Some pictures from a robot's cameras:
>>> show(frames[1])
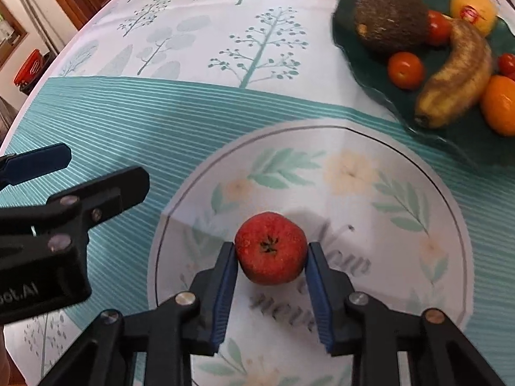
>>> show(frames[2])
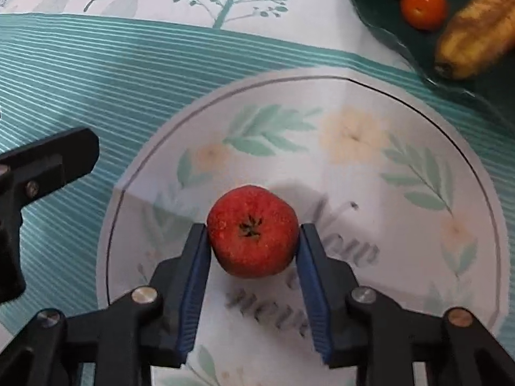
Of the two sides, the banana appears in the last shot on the right.
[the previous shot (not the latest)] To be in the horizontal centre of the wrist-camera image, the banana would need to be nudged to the left.
